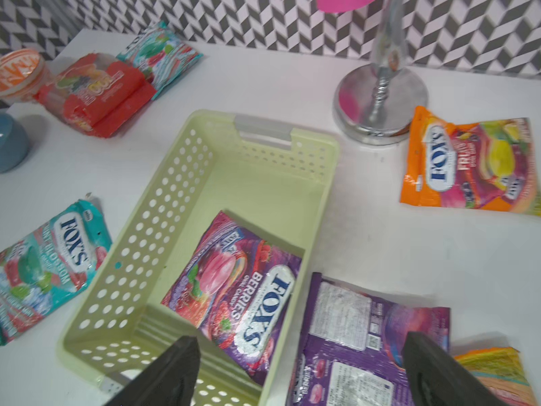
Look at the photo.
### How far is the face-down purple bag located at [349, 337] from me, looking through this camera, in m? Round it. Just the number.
0.24

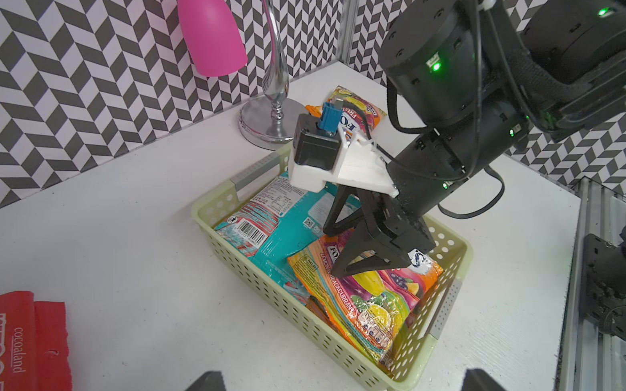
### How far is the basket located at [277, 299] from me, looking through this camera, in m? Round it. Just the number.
0.30

